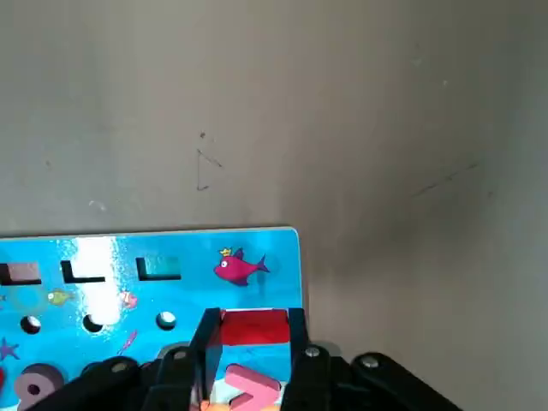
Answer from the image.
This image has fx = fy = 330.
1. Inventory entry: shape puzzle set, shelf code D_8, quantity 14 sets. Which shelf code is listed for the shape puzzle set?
The shelf code listed is D_8.
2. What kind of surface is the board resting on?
A plain, scuffed greyish-beige surface
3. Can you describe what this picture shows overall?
A black gripper reaches over a bright blue board decorated with sea creatures, with a red block between its fingers. The board has several cut-out slots and holes, and a few colourful shaped pieces sit near the bottom of the view. The rest of the picture is a mostly bare, scuffed greyish-beige surface.
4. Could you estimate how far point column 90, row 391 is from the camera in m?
Maybe 0.091 m.
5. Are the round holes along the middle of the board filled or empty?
The round holes along the middle of the board are empty.
